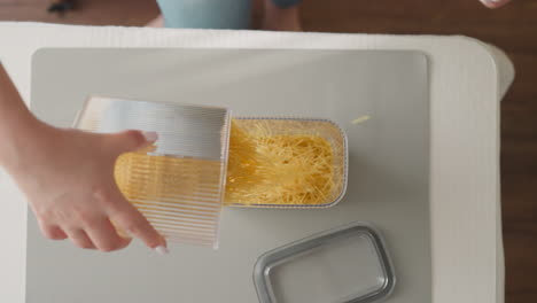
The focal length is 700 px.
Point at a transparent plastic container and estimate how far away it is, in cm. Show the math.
Location: (170, 163)
Edges: (122, 99), (217, 246)
Span in the image = √((217 − 122)² + (246 − 99)²) = 175 px
Physical span ≈ 20.0 cm
Distance = focal length × physical span ÷ span in the image = 700 × 20.0 ÷ 175 = 80.0 cm
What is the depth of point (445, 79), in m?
1.013
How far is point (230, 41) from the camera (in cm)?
102.6
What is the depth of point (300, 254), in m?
0.992
